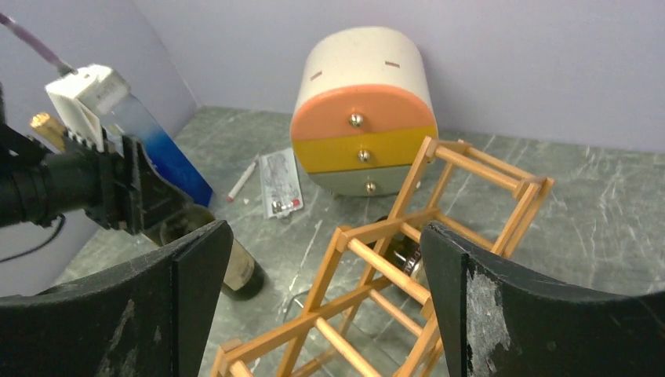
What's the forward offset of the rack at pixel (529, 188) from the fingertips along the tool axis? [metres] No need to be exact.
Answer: 0.13 meters.
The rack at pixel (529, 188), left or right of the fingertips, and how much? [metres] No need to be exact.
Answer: 0.19 meters to the right.
